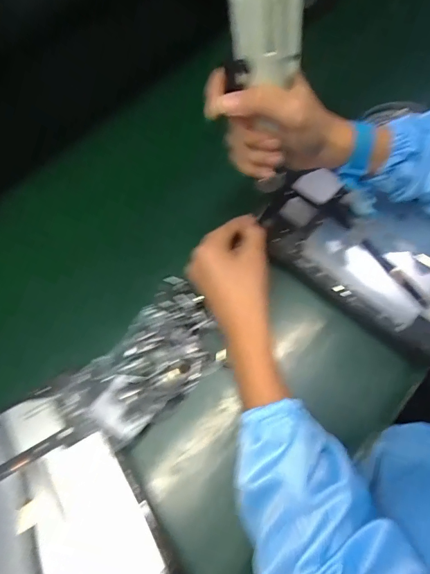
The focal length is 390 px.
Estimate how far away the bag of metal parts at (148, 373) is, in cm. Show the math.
Opposite edges: (71, 426), (203, 298)
Actual span ≈ 17.9 cm
Span in the image = √((203 − 71)² + (426 − 298)²) = 184 px
Distance = focal length × actual span / span in the image = 390 × 17.9 / 184 = 37.9 cm
